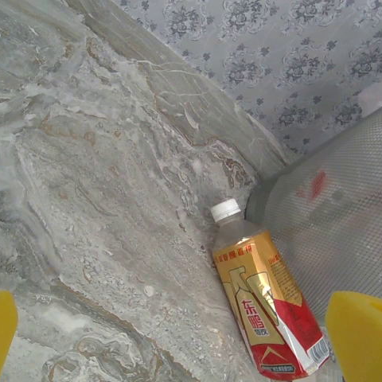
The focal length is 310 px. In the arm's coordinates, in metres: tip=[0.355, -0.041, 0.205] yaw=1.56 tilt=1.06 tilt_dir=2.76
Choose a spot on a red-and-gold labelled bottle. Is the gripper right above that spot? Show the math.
Red-and-gold labelled bottle: pixel (266, 310)
Going straight down, the gripper lands at: (33, 340)
Error right in the image ≈ 0.199 m
Error up in the image ≈ 0.031 m
Image right, in the arm's axes = (cos(yaw), sin(yaw)) = (cos(1.56), sin(1.56)) = (0.011, 1.000)
Image up, in the arm's axes = (-sin(yaw), cos(yaw)) = (-1.000, 0.011)
Move = error right × image right + error up × image up = 0.199 × (0.011, 1.000) + 0.031 × (-1.000, 0.011) = (-0.029, 0.199) m
New position = tip + move = (0.355, -0.041) + (-0.029, 0.199) = (0.326, 0.158) m
Distance to move = √((-0.029)² + 0.199²) = 0.201 m
Lined up (within 0.02 m)? 0.201 ≥ 0.02, so no
